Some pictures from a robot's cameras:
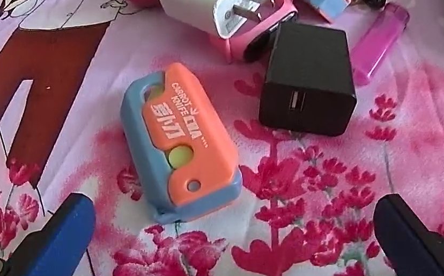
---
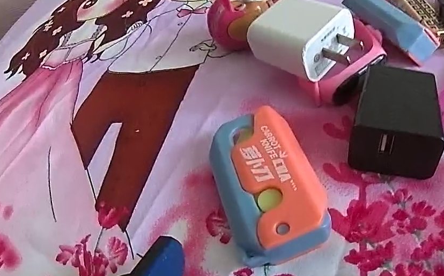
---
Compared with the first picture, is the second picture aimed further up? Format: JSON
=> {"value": "yes"}
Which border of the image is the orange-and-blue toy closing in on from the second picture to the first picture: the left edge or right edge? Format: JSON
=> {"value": "left edge"}
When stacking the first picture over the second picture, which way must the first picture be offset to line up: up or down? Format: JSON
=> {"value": "down"}
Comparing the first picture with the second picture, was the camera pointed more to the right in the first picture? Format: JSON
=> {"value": "yes"}
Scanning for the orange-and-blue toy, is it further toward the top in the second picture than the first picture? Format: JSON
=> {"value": "no"}
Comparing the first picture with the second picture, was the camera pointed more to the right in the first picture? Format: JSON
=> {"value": "yes"}
